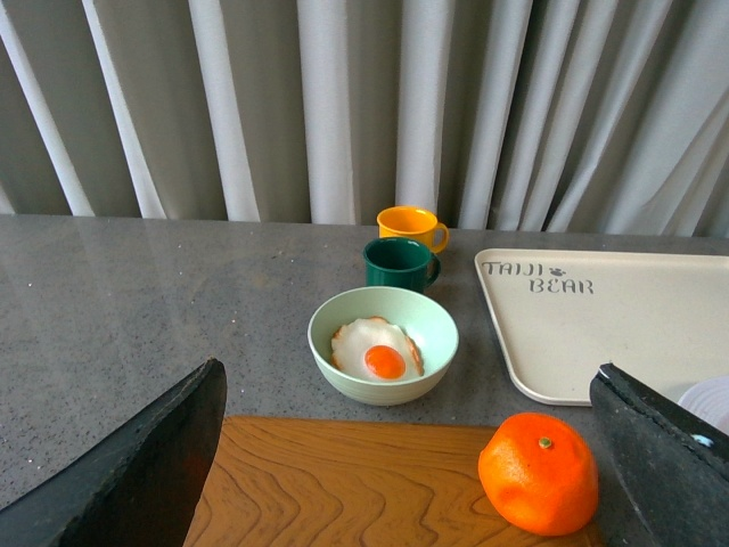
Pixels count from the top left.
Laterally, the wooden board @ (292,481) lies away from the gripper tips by 5.8 cm left.
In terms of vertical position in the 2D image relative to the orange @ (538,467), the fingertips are further up.
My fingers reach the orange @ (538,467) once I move 9.7 cm right, 16.5 cm down and 10.2 cm forward.
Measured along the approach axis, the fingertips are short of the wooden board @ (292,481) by 12.5 cm.
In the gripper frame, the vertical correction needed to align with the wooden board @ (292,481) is 20.9 cm down.
